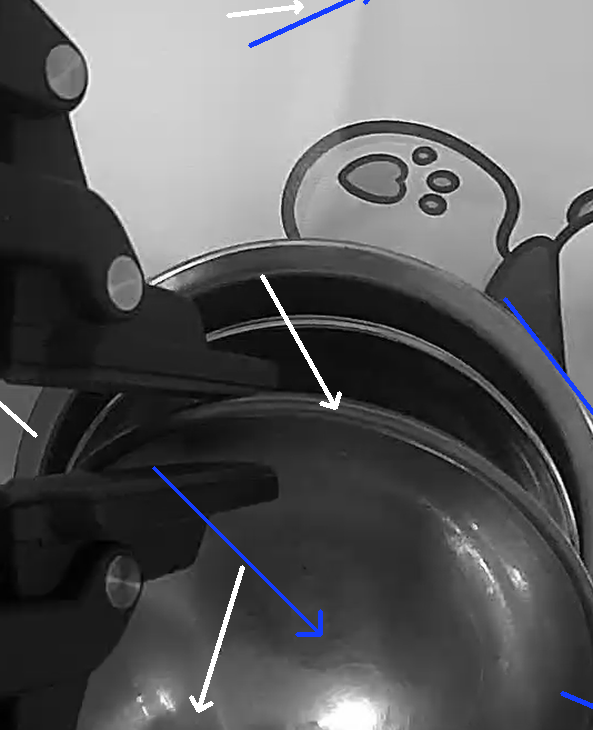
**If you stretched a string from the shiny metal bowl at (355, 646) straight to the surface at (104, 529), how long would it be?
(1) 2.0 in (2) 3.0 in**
(2) 3.0 in

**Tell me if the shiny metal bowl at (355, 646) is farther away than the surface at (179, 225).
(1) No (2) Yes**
(1) No

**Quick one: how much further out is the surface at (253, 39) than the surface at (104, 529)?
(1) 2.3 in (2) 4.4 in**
(2) 4.4 in

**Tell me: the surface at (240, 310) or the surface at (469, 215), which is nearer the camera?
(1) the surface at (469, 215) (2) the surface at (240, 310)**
(2) the surface at (240, 310)

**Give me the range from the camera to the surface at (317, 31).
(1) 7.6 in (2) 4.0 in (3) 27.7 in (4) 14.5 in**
(1) 7.6 in

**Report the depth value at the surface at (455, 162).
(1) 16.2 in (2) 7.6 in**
(2) 7.6 in

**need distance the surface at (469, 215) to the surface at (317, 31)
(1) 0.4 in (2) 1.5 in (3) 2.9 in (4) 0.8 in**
(3) 2.9 in

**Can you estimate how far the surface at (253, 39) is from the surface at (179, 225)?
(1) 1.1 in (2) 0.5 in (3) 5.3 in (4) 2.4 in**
(4) 2.4 in

